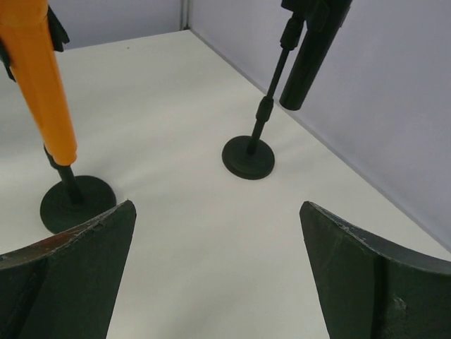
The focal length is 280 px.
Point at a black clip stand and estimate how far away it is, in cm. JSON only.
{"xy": [77, 199], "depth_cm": 42.4}
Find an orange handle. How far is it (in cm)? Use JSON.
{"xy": [24, 24], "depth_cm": 18.2}
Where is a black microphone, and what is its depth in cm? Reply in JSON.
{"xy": [317, 42], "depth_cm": 34.1}
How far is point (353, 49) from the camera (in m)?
0.546
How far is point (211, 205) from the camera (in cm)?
48.7
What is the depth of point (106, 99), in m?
0.611
